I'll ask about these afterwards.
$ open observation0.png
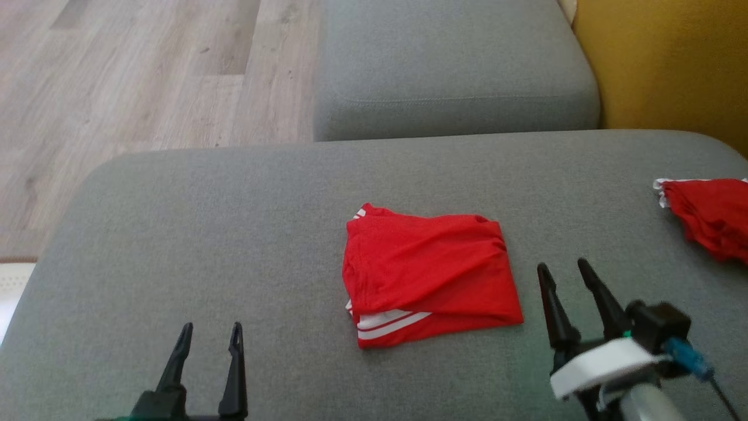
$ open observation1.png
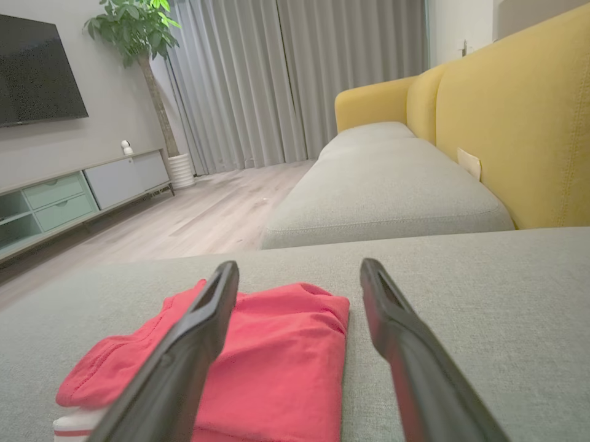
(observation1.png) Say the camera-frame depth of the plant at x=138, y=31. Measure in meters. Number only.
2.97
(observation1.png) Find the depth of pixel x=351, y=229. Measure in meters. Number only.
0.65
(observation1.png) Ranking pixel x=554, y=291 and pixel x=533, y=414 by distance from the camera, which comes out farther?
pixel x=554, y=291
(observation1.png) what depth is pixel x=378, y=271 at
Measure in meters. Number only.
0.10
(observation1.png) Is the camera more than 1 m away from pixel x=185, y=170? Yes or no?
yes
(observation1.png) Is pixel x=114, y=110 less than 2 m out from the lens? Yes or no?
no
